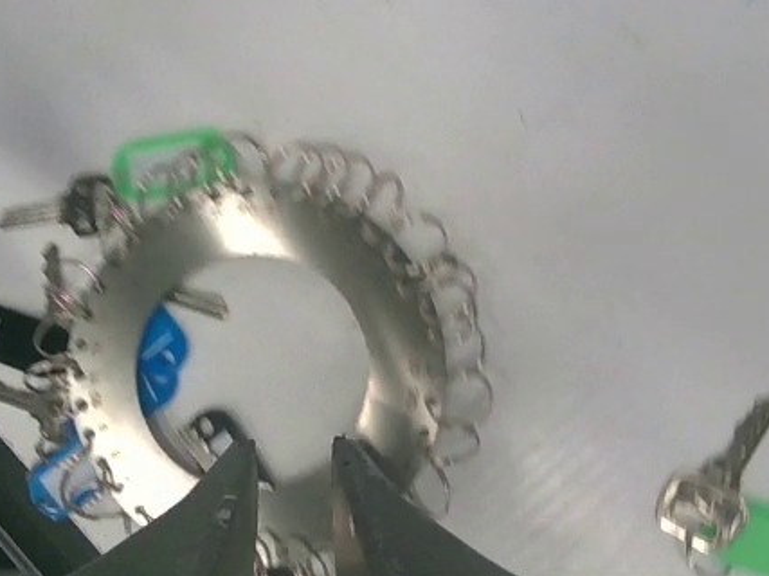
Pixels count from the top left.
Prompt: To keep the silver key at pixel (703, 512) in the shot while discarding one half, right or left, which half goes?
Response: Left.

Prompt: Trimming one side off the image so that the silver key at pixel (703, 512) stays in, which side goes, the right or left?
Response: Left.

